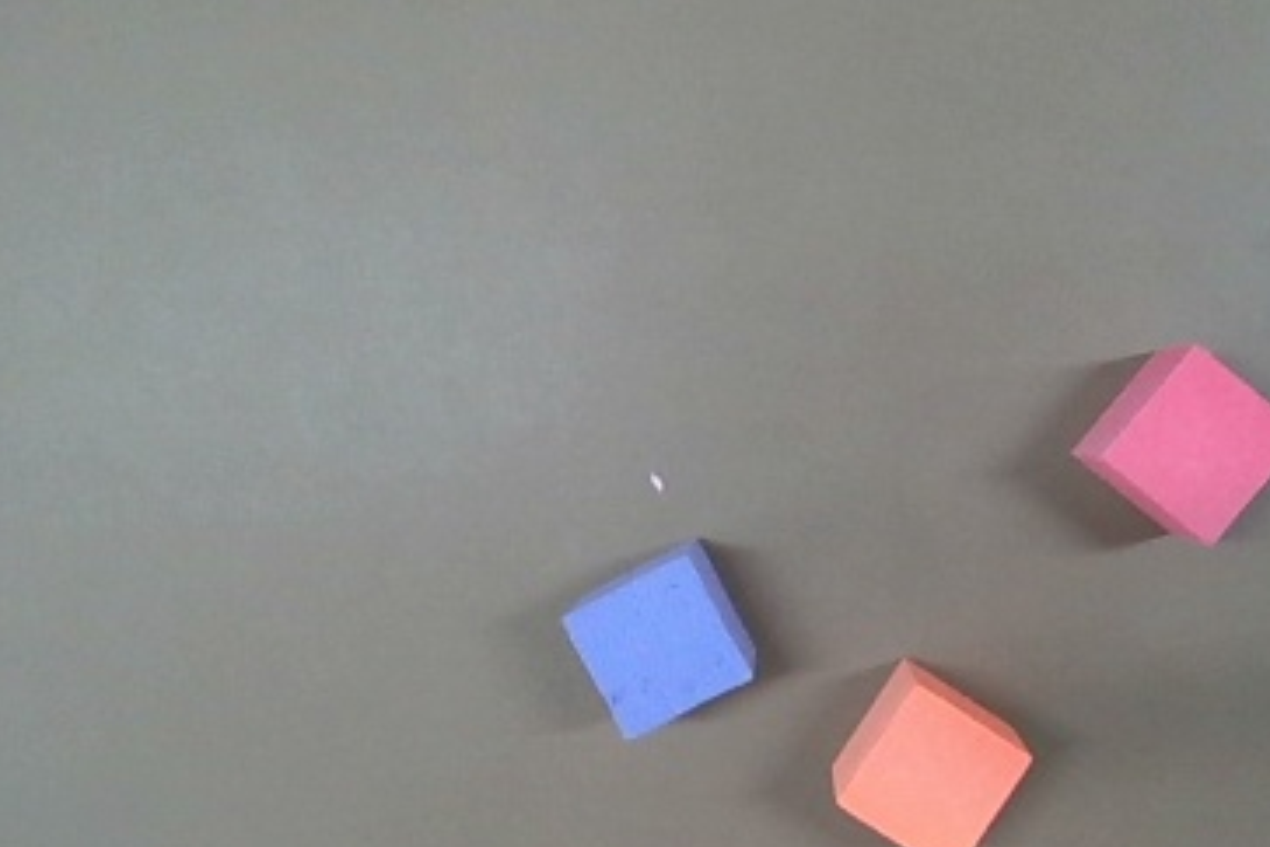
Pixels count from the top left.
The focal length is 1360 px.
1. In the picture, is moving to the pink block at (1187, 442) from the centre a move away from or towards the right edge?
towards
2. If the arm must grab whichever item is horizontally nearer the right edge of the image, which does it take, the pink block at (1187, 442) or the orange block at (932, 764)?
the pink block
